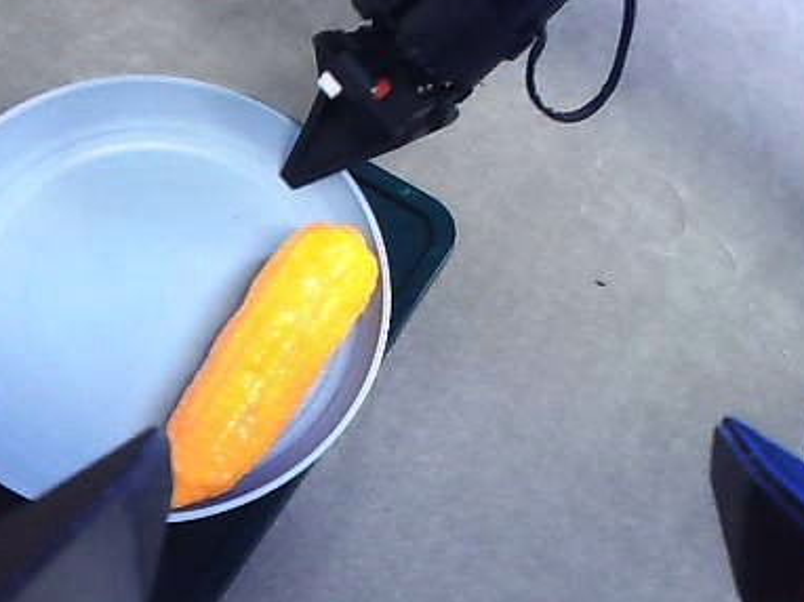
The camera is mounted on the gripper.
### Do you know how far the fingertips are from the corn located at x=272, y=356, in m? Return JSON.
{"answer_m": 0.302}

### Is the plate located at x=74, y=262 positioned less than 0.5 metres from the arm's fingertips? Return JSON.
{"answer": true}

